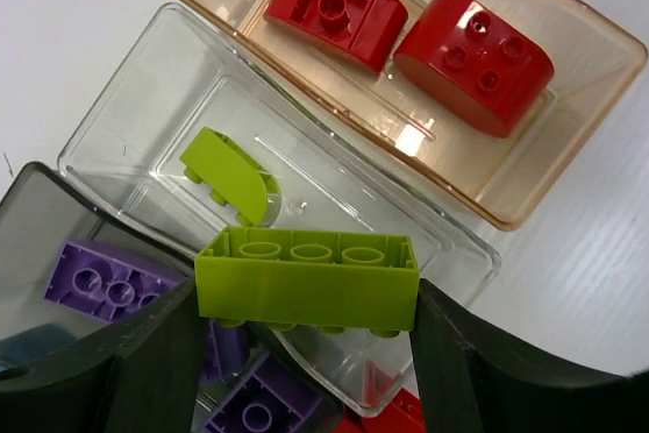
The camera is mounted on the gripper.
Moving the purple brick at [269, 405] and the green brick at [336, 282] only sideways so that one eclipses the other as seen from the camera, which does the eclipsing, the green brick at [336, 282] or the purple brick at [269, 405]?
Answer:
the green brick
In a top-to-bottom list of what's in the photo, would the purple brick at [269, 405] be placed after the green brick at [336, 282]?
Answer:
yes
